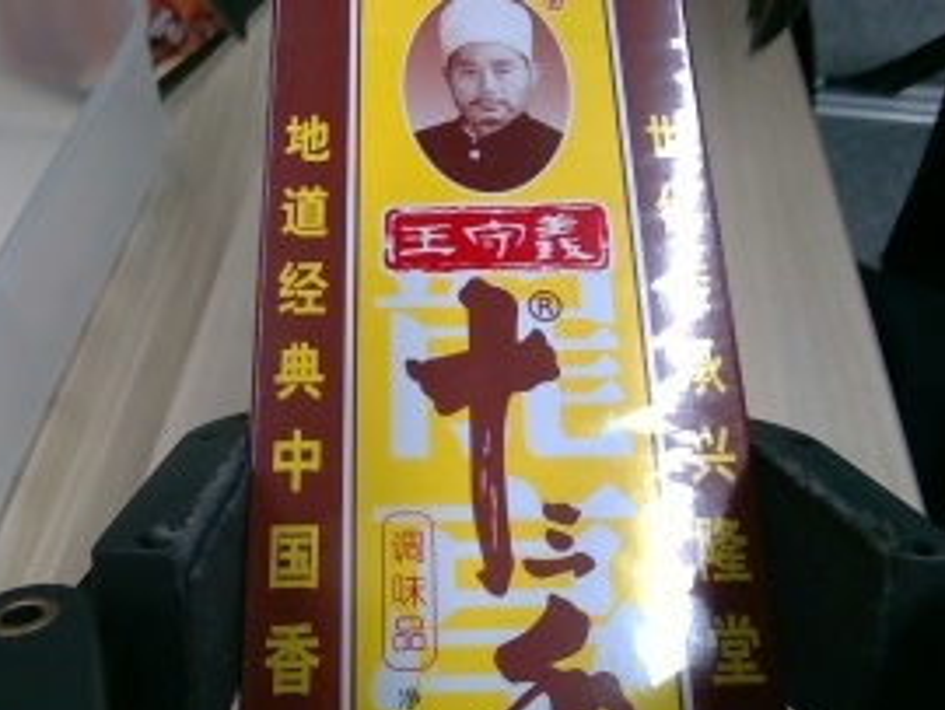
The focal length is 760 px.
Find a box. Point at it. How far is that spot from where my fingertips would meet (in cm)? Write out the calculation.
Where the fingertips would meet: pixel (492, 470), depth ≈ 11.4 cm
Box: pixel (512, 666), depth ≈ 7.5 cm
Ahead = object depth - fingertip depth = 7.5 - 11.4 = -3.9 cm
Right of the fingertips ≈ -0.1 cm
Down from the fingertips ≈ 1.7 cm
Distance = √(ahead² + right² + down²) = √((-3.9)² + (-0.1)² + 1.7²) = 4.3 cm
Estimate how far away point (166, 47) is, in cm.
27.7
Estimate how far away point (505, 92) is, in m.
0.09
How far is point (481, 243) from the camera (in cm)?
8.7
